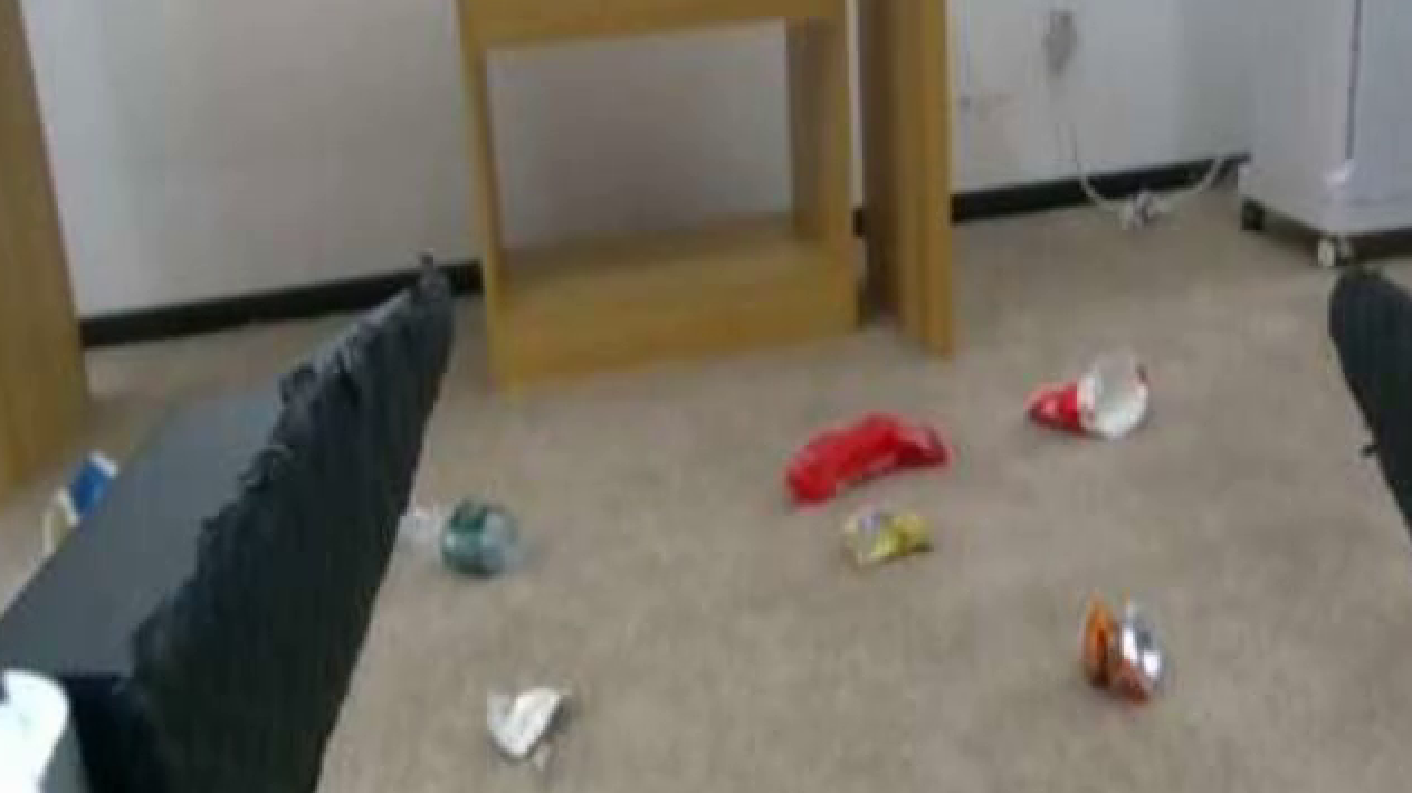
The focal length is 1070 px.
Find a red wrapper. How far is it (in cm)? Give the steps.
Pixel: (879, 445)
Edge pixels: (788, 477), (935, 432)
Span in the image = √((935 − 788)² + (477 − 432)²) = 154 px
Real span ≈ 19.9 cm
Depth = focal length × real span / span in the image = 1070 × 19.9 / 154 = 138.3 cm
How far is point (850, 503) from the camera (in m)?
1.28
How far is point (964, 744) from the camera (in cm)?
90.8
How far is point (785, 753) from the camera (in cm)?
91.1
